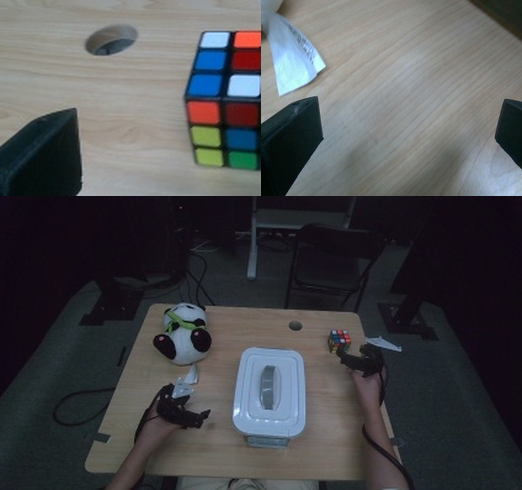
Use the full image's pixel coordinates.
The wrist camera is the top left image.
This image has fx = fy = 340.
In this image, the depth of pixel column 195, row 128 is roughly 16.8 centimetres.
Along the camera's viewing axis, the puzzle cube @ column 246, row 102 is 14.5 centimetres out.
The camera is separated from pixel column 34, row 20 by 38.2 centimetres.
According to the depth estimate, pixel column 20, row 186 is 7.0 centimetres from the camera.
